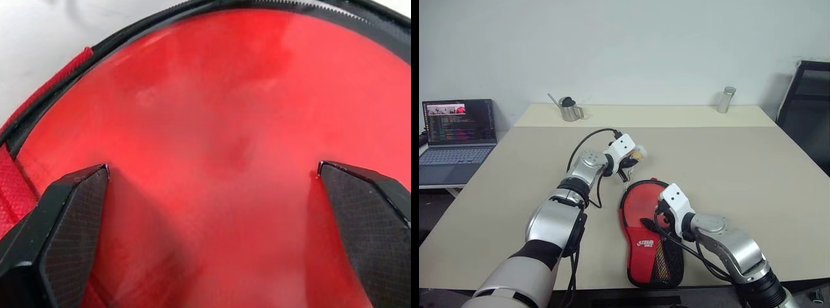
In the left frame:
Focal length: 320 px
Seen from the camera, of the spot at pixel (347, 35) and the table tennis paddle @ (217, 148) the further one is the spot at pixel (347, 35).
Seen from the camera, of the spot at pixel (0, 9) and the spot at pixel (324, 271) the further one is the spot at pixel (0, 9).
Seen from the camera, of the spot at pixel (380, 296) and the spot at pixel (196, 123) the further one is the spot at pixel (196, 123).
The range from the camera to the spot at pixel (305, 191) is 104mm.
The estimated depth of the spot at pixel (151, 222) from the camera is 97mm.
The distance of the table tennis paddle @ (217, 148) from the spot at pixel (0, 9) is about 125mm.
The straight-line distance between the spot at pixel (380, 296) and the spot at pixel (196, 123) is 71mm.
